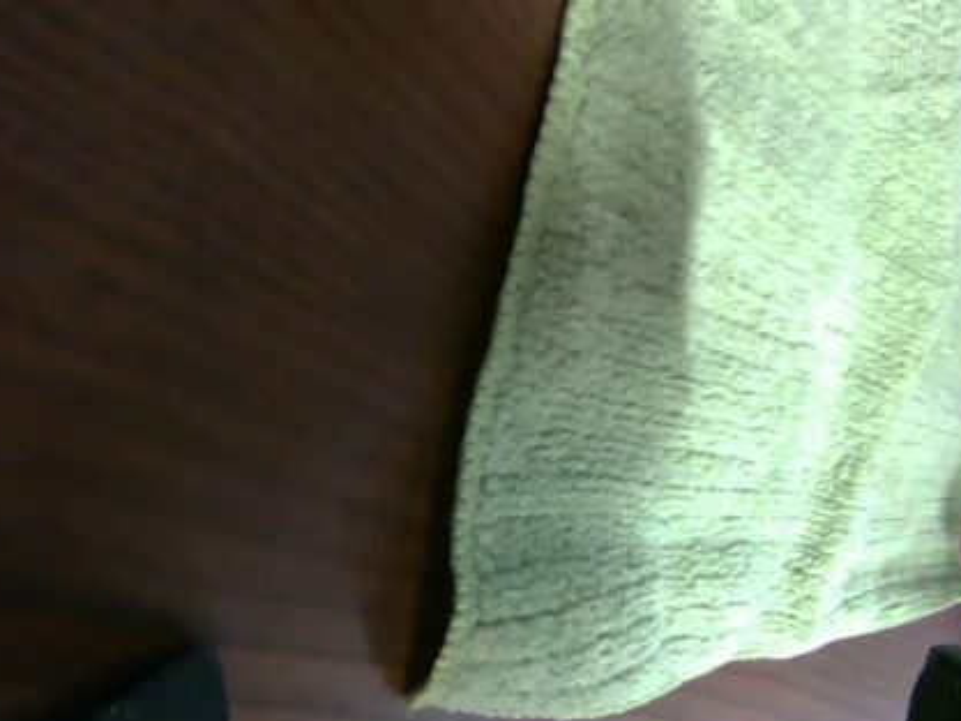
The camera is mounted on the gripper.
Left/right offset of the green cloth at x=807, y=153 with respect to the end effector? right 55 mm
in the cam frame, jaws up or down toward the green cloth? up
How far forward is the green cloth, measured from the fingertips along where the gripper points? 99 mm
